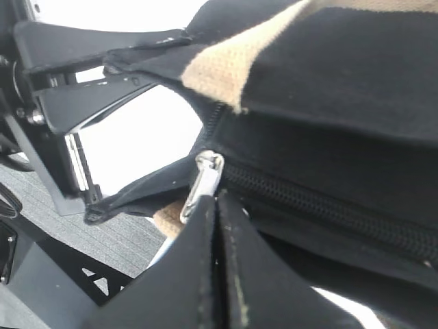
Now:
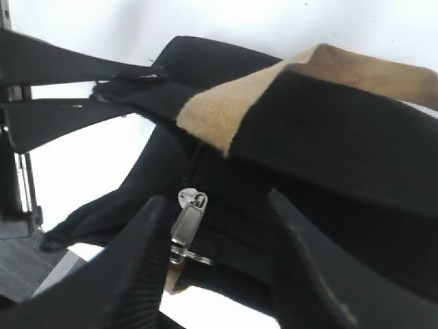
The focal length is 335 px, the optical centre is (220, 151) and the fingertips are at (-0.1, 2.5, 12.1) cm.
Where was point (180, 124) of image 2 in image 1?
[186, 83]
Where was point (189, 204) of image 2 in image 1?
[207, 167]
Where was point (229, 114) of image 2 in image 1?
[237, 63]
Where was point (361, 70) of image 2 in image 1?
out of view
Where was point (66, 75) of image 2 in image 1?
[87, 54]
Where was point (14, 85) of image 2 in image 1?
[55, 73]
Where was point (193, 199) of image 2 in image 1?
[210, 162]
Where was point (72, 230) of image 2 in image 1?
[109, 203]
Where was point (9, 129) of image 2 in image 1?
[46, 114]
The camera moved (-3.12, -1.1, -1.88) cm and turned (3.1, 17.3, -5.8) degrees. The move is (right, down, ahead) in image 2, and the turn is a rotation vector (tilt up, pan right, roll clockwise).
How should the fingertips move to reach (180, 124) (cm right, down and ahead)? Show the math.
In image 1: (186, 83)
Lens distortion: small
With the camera's turn undone = (186, 83) rotated by (-3.1, -17.3, 5.8) degrees = (85, 89)
Shift in x = 85 - 180 = -95 px
Pixels from centre = 85 - 220 = -135 px
Depth = (focal length · move right - pixels from centre · move ahead) / shift = (335 · (-3.12) - (-135) · (-1.88)) / (-95) = (-1045.2 - 253.8) / (-95) = -1299 / (-95) = 13.7 cm
Right of the camera = (x - centre x) · depth / focal length = (180 - 220) · 13.7 / 335 = -1.6 cm
Down from the camera = (y - centre y) · depth / focal length = (124 - 151) · 13.7 / 335 = -1.1 cm
Offset = (right, down, depth) - fingertips = (-1.6, -1.1, 13.7) - (-0.1, 2.5, 12.1) = (-1.5, -3.6, 1.6) cm
Would the fingertips close on that exact spot? no
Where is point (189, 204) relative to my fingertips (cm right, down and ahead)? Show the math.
In image 1: (207, 167)
Lens distortion: small
With the camera's turn undone = (207, 167) rotated by (-3.1, -17.3, 5.8) degrees = (98, 180)
Shift in x = 98 - 189 = -91 px
Pixels from centre = 98 - 220 = -122 px
Depth = (focal length · move right - pixels from centre · move ahead) / shift = (335 · (-3.12) - (-122) · (-1.88)) / (-91) = (-1045.2 - 229.36) / (-91) = -1274.56 / (-91) = 14.0 cm
Right of the camera = (x - centre x) · depth / focal length = (189 - 220) · 14.0 / 335 = -1.3 cm
Down from the camera = (y - centre y) · depth / focal length = (204 - 151) · 14.0 / 335 = 2.2 cm
Offset = (right, down, depth) - fingertips = (-1.3, 2.2, 14.0) - (-0.1, 2.5, 12.1) = (-1.2, -0.3, 1.9) cm
Would the fingertips close on that exact spot? no
